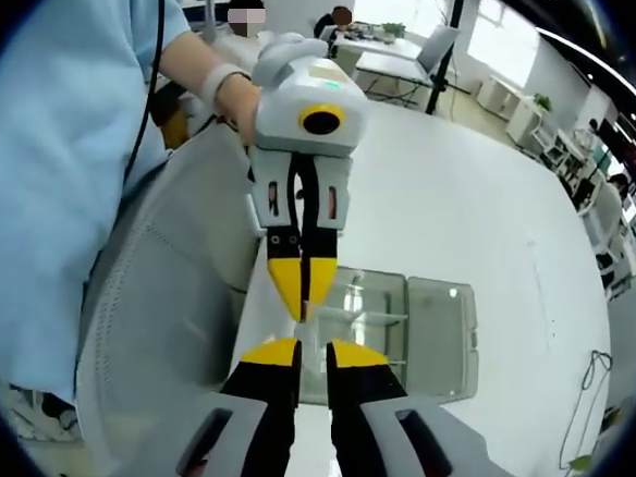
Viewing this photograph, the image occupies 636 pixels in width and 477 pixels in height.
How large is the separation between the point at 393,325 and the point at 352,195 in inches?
8.89

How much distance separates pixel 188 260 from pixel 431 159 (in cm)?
53.2

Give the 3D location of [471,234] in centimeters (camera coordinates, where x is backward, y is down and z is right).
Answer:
(-36.5, -0.7, 28.7)

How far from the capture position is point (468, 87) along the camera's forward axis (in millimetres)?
3015

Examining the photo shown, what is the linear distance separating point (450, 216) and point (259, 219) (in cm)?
37.2

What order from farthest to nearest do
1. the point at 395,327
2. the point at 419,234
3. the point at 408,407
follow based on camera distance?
1. the point at 419,234
2. the point at 395,327
3. the point at 408,407

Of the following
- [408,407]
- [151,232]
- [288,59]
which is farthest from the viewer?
[151,232]

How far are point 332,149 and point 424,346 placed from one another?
239 mm

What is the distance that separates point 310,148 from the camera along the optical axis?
0.16m

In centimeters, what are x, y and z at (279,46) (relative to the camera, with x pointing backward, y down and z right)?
(-10.5, -12.0, -2.4)

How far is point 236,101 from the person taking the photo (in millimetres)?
203

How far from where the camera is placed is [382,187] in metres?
0.41

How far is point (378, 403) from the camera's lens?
0.181ft

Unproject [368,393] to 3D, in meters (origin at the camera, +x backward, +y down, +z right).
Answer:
(-0.062, 0.051, 0.017)

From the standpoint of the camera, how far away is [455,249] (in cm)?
34.4

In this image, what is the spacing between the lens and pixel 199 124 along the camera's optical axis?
5.423 feet

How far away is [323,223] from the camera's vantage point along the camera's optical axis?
0.17 meters

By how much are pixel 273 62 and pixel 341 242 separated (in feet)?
0.86

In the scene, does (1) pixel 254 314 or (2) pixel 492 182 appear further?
(2) pixel 492 182

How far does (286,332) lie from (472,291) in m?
0.26

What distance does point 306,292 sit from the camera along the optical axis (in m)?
0.16

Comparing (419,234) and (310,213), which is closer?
(310,213)
